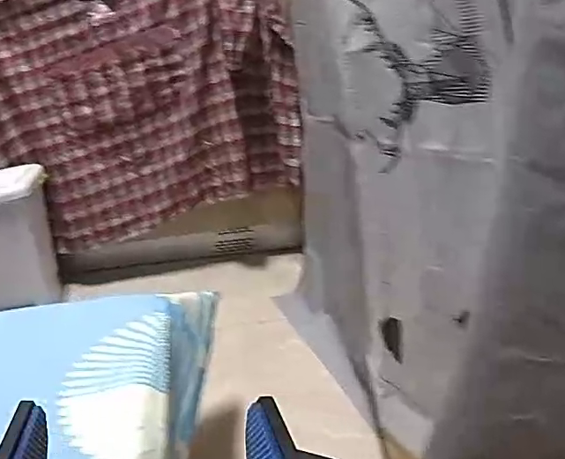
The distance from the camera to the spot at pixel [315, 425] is 0.816 m.
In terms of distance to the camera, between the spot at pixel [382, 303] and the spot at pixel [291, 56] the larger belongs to the spot at pixel [291, 56].
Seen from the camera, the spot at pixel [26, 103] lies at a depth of 1.137 m.
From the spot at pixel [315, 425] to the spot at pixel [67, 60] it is 0.936 m.
